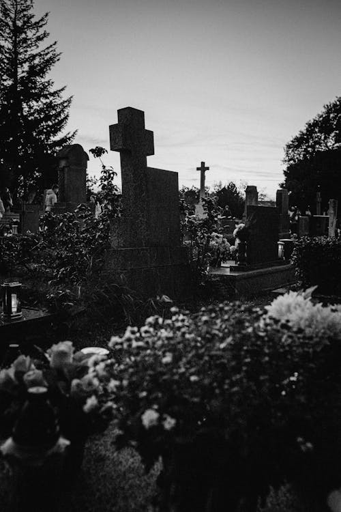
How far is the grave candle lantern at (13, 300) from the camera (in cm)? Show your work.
Opposite edges: (11, 282), (12, 319)
True size ≈ 38.6 cm
Apparent size = sqrt((12 - 11)^2 + (319 - 282)^2) = 37 px
Focal length ≈ 430 px
Depth = focal length * true size / apparent size = 430 * 38.6 / 37 = 448.6 cm
